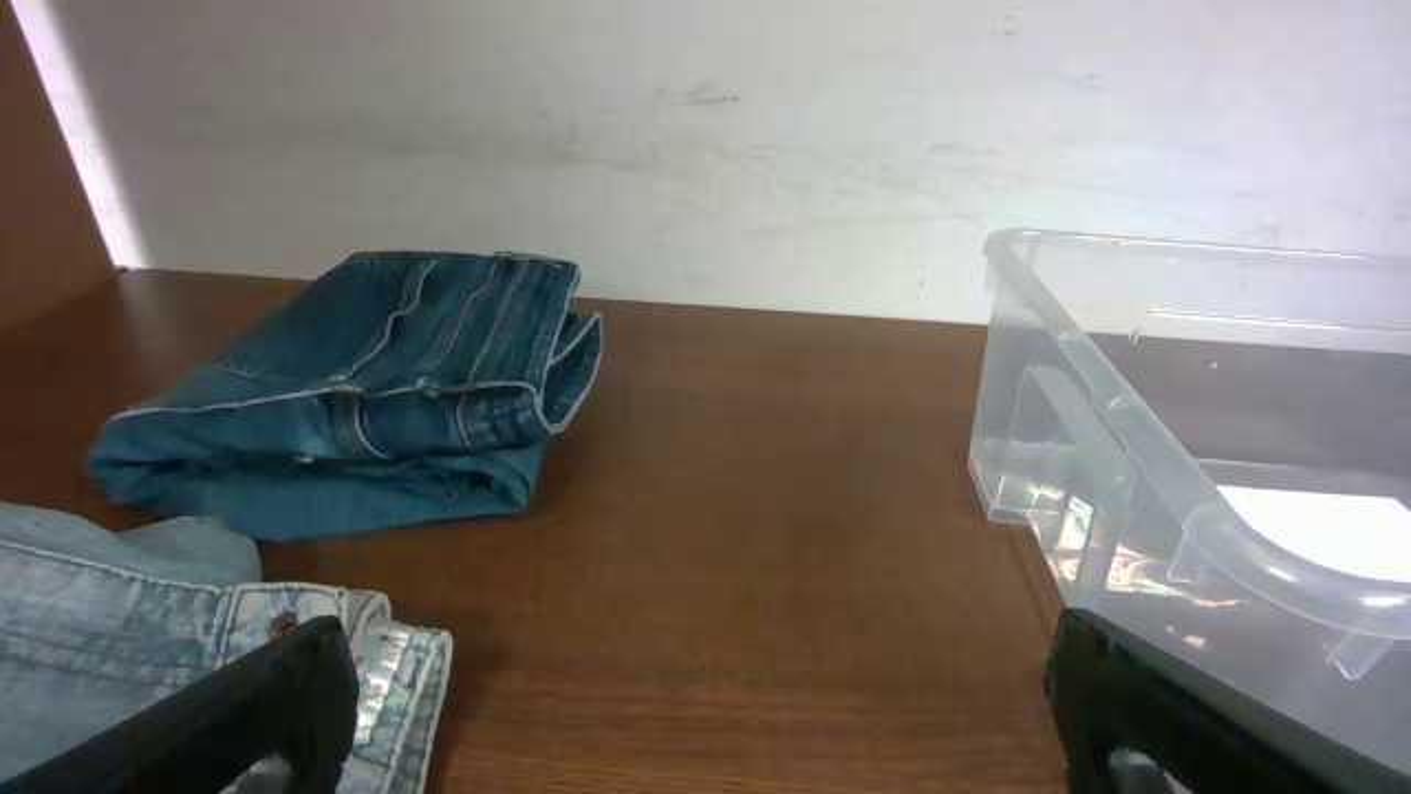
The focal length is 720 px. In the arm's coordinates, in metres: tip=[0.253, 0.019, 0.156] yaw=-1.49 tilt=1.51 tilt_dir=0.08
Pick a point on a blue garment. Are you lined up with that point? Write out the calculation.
Blue garment: at (369, 420)
Going straight down, the gripper lands: below the picture
Error right in the picture ≈ -0.159 m
Error up in the picture ≈ 0.229 m
Picture right, in the arm's axes = (cos(yaw), sin(yaw)) = (cos(-1.49), sin(-1.49)) = (0.081, -0.997)
Picture up, in the arm's axes = (-sin(yaw), cos(yaw)) = (0.997, 0.081)
Move = error right × picture right + error up × picture up = -0.159 × (0.081, -0.997) + 0.229 × (0.997, 0.081) = (0.215, 0.177) m
Target = tip + move = (0.253, 0.019) + (0.215, 0.177) = (0.468, 0.196) m
Distance to move = √(0.215² + 0.177²) = 0.278 m
Lined up (within 0.02 m)? 0.278 ≥ 0.02, so no
